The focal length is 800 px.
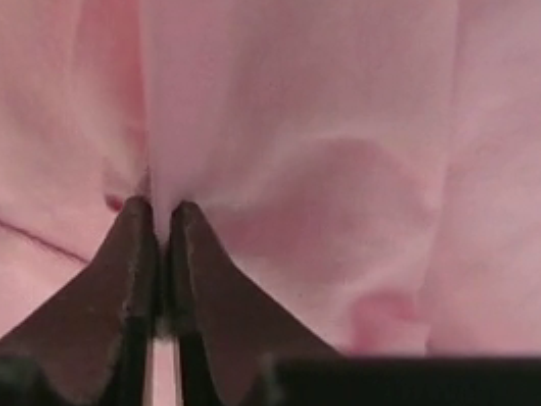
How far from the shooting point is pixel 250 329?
0.088 metres

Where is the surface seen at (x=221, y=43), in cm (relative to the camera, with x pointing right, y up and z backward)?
(-0.8, 2.7, -13.6)

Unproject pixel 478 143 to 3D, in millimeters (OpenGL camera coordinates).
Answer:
(40, 12, -161)

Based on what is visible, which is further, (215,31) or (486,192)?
(486,192)

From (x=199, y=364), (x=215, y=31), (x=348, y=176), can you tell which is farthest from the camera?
(x=348, y=176)

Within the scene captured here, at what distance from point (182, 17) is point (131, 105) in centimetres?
1.9

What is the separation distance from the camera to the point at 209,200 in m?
0.151

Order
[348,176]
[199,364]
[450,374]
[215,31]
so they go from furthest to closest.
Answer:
[348,176] > [215,31] > [199,364] > [450,374]

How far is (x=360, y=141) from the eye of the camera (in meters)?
0.153

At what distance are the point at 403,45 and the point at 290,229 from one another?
0.042 meters

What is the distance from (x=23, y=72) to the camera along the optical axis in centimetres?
13.7

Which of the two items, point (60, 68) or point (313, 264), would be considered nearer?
point (60, 68)

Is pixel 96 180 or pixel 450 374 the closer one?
pixel 450 374

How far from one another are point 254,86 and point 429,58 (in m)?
0.032

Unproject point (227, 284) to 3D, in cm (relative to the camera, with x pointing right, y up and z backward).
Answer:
(-0.6, -1.0, -10.2)

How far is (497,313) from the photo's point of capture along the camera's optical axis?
0.621 feet

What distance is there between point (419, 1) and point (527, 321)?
0.087m

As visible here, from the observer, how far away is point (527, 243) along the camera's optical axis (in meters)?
0.178

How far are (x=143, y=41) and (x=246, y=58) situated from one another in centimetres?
1.8

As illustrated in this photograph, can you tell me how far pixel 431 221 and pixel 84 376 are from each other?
107 mm

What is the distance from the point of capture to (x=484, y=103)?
0.510ft

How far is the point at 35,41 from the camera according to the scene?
5.27 inches

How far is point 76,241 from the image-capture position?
0.160 meters
